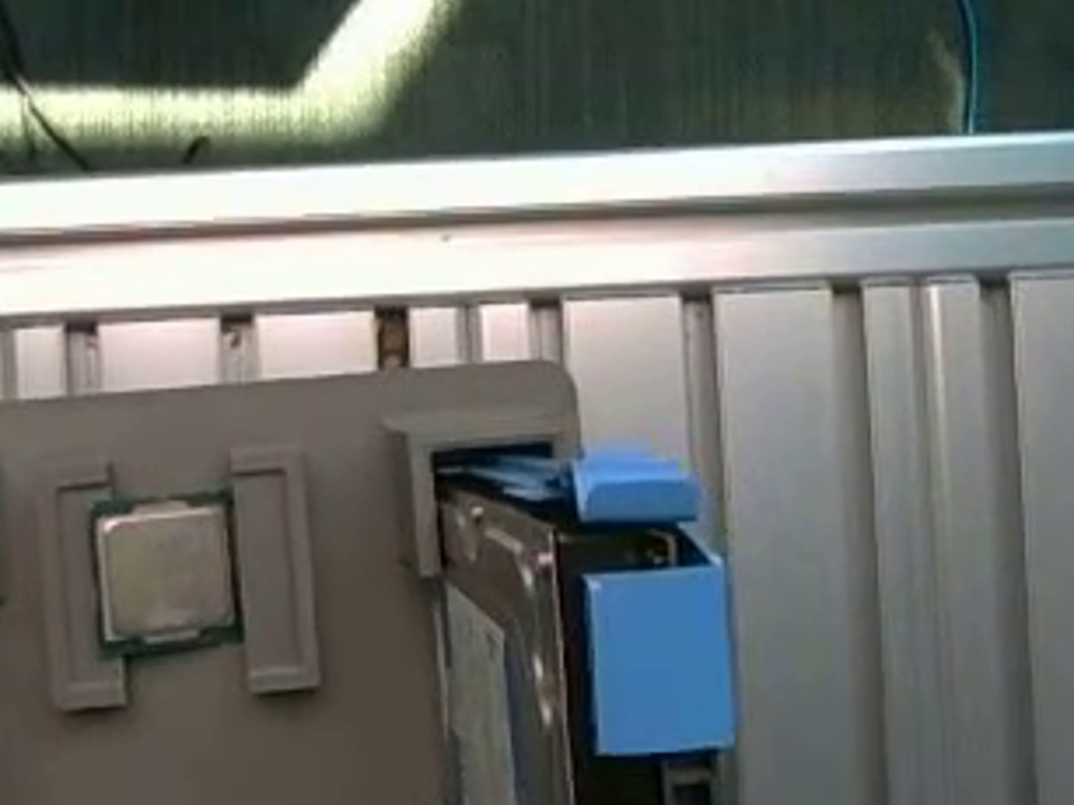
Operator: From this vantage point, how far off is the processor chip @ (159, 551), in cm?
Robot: approximately 33.7 cm
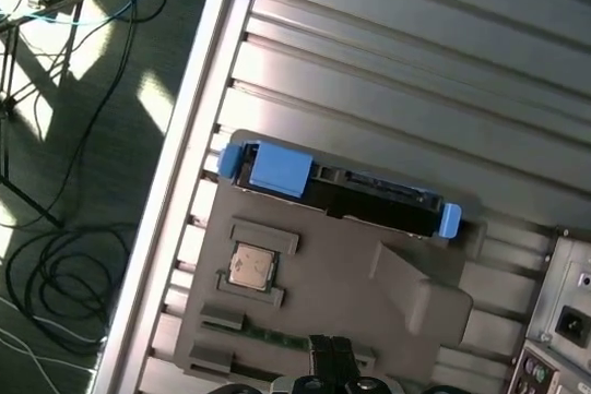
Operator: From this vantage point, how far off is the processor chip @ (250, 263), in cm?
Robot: approximately 35.1 cm
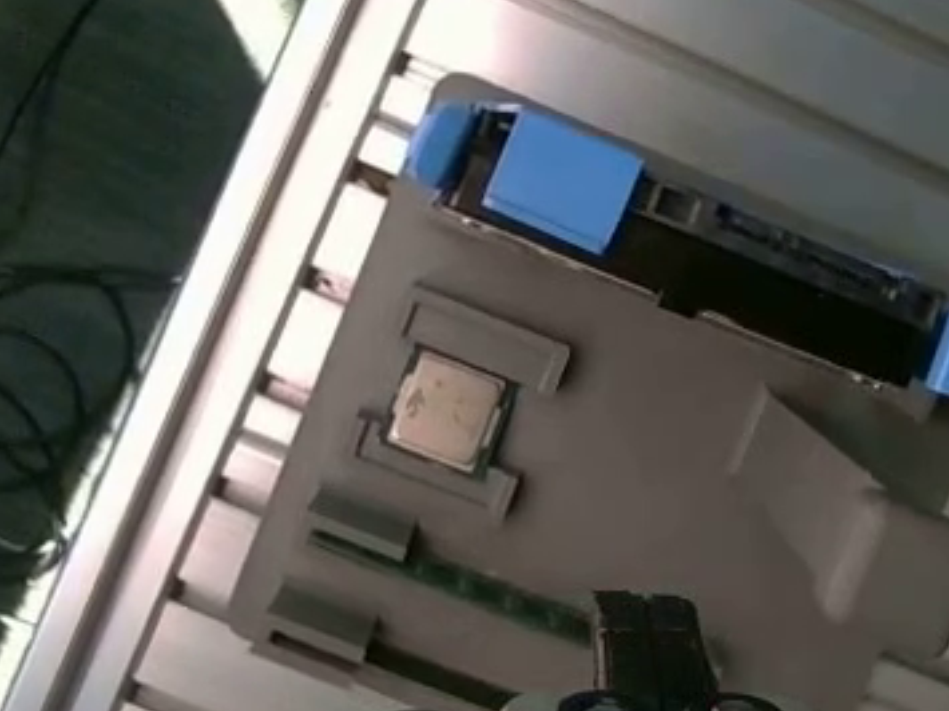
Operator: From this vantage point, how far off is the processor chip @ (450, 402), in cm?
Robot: approximately 35.1 cm
